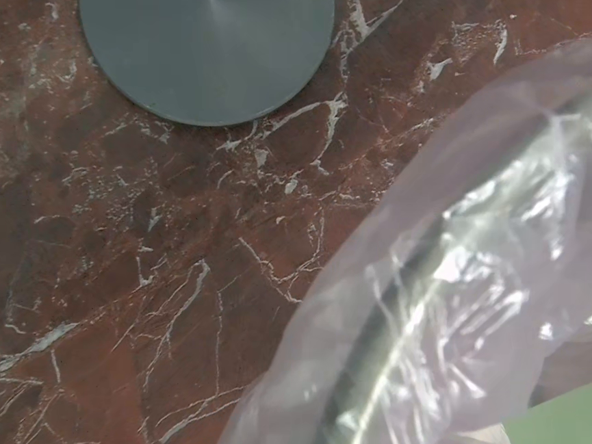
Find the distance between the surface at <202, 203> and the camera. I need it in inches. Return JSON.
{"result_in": 13.7}
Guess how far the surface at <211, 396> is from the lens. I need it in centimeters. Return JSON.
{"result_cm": 31.9}
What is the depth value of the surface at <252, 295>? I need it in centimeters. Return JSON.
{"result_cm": 33.7}
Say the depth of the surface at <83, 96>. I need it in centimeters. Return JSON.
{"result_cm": 35.7}
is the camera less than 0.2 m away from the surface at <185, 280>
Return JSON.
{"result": false}
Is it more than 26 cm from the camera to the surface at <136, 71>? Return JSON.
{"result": true}
